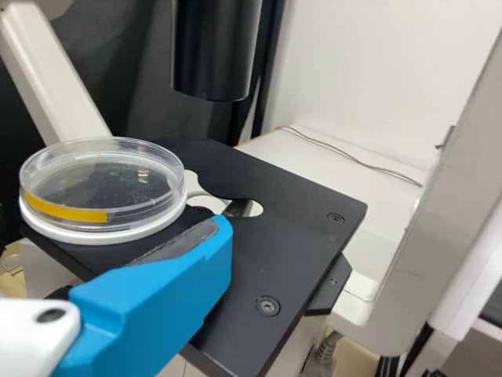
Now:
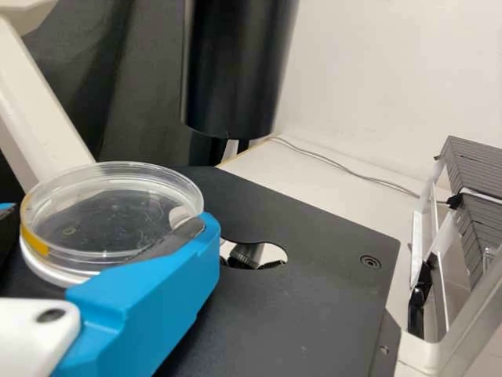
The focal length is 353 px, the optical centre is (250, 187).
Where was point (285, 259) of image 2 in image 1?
[262, 213]
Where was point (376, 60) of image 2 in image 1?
[385, 53]
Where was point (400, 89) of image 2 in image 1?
[408, 81]
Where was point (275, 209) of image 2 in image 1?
[260, 174]
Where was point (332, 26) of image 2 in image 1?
[344, 18]
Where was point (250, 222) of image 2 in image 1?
[236, 183]
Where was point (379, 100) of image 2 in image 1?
[387, 92]
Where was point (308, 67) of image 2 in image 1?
[320, 58]
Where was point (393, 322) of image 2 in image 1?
[346, 263]
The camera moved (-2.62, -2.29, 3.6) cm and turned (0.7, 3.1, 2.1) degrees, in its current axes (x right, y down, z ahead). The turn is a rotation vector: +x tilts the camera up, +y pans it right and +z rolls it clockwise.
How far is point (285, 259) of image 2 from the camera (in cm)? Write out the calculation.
Same point in image 1: (262, 213)
Lens distortion: small
Without the rotation = (262, 213) rotated by (-0.7, -3.1, -2.1) degrees = (244, 217)
Parallax in y = 217 - 259 = -42 px
Pixels from centre = 217 - 187 = 30 px
Depth = (focal length * move down - pixels from centre * move ahead) / parallax = (353 * (-2.29) - 30 * 3.6) / (-42) = (-808.37 - 108) / (-42) = -916.37 / (-42) = 21.8 cm
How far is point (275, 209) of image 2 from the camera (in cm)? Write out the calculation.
Same point in image 1: (260, 174)
Lens distortion: small
Without the rotation = (260, 174) rotated by (-0.7, -3.1, -2.1) degrees = (240, 178)
Parallax in x = 240 - 275 = -35 px
Pixels from centre = 240 - 250 = -10 px
Depth = (focal length * move right - pixels from centre * move ahead) / parallax = (353 * (-2.62) - (-10) * 3.6) / (-35) = (-924.86 - (-36)) / (-35) = -888.86 / (-35) = 25.4 cm
